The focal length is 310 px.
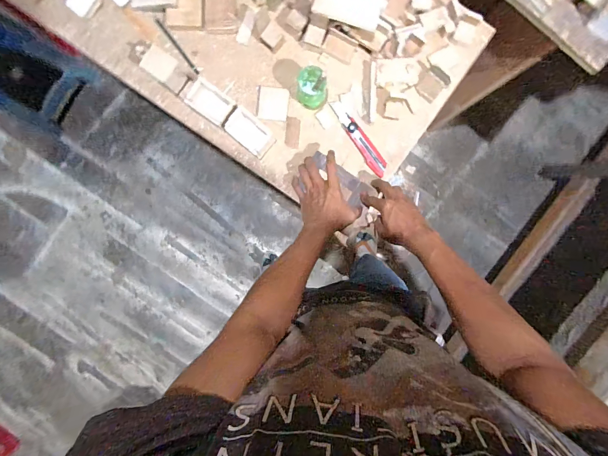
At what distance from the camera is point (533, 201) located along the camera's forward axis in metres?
1.616

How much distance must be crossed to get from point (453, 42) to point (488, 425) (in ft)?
2.336

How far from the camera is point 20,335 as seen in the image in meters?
1.399

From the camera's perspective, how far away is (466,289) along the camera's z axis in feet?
1.451

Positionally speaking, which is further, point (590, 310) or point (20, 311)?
point (20, 311)

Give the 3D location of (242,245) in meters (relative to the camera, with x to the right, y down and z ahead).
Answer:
(-0.299, 0.088, 1.495)

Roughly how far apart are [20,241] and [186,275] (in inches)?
29.71

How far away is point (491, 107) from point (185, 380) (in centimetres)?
180.3

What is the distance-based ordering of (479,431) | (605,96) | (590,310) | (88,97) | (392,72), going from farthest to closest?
(605,96), (88,97), (590,310), (392,72), (479,431)

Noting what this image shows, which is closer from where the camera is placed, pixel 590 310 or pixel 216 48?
pixel 216 48

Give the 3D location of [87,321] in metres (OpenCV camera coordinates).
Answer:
(-1.028, 0.444, 1.450)

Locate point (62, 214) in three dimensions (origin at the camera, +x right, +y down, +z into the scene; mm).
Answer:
(-1121, -63, 1422)

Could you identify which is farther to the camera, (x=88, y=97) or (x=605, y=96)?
(x=605, y=96)

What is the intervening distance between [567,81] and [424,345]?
1955 millimetres

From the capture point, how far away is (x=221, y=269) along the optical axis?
1490 millimetres

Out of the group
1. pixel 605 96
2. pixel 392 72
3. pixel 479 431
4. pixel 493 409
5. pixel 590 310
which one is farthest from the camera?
pixel 605 96

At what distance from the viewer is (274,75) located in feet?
2.136

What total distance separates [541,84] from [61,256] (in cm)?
250.3

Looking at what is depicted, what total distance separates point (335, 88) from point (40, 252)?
1.552 m

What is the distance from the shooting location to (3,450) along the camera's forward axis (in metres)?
1.326

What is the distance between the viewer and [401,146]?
670mm

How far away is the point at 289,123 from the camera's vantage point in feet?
2.142

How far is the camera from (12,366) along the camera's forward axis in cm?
142.8
